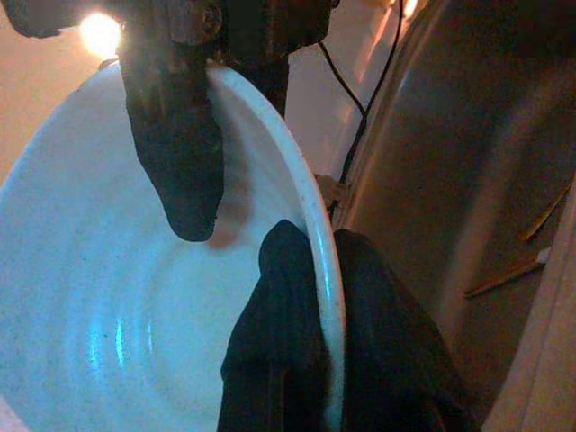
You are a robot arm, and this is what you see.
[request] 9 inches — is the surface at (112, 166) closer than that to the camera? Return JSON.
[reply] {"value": true}
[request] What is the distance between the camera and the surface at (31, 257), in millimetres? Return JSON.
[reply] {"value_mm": 155}
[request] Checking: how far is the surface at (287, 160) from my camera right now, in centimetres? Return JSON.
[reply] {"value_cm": 7.1}
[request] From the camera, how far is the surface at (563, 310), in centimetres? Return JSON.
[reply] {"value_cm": 11.2}
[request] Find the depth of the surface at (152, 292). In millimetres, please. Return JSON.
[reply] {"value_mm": 159}
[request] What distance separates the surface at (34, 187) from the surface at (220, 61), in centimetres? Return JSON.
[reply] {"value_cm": 10.2}
